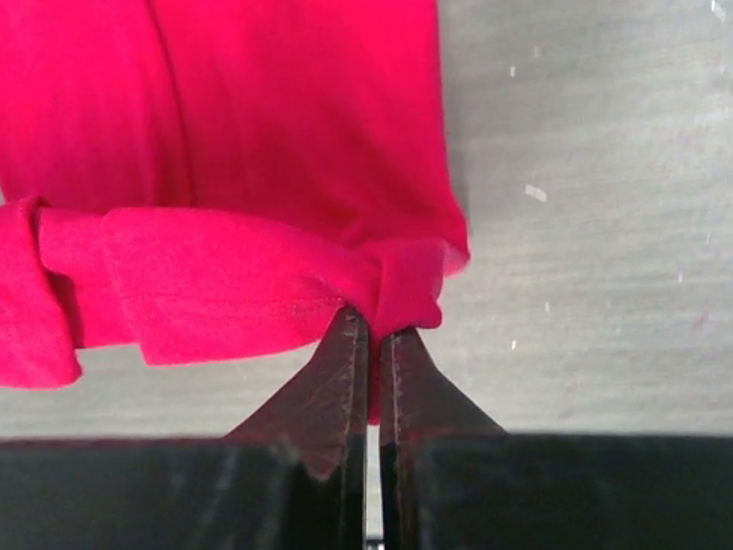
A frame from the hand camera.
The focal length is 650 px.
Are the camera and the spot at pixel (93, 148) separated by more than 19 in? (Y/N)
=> N.
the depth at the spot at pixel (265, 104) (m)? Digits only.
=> 0.271
